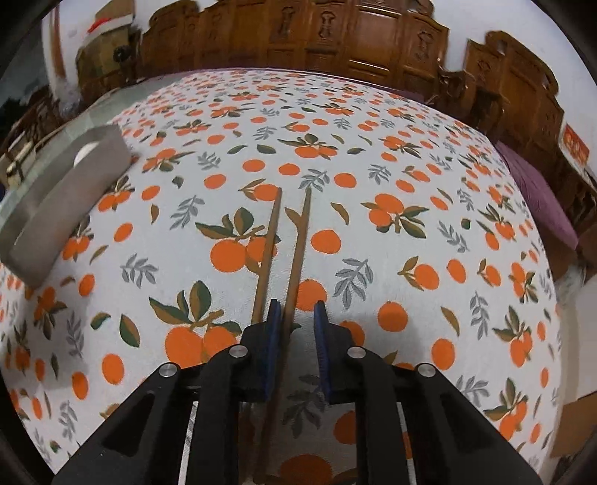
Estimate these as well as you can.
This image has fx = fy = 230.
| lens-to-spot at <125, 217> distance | 16.6 centimetres |
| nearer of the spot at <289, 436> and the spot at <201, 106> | the spot at <289, 436> |
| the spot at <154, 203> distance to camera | 17.5 centimetres |
